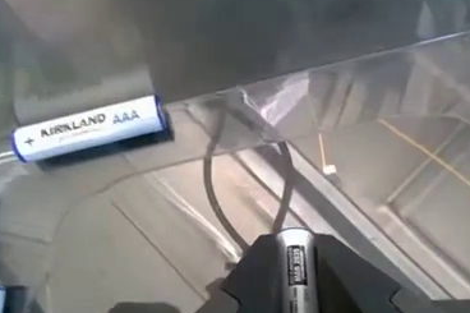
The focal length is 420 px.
**Please check if the silvery-white battery located at (124, 120)'s width goes beyond 2.5 centimetres.**
No.

**How much does the silvery-white battery located at (124, 120) measure along its longest side?**
Approx. 4.8 centimetres.

